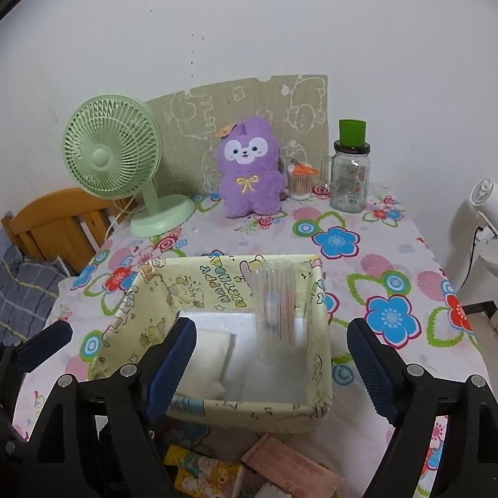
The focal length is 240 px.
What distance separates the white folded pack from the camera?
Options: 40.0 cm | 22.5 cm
22.5 cm
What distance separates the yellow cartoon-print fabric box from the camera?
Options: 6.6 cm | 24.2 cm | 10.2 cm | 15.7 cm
24.2 cm
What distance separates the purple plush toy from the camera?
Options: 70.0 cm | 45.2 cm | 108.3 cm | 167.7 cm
45.2 cm
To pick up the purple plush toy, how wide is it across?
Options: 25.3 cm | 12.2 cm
12.2 cm
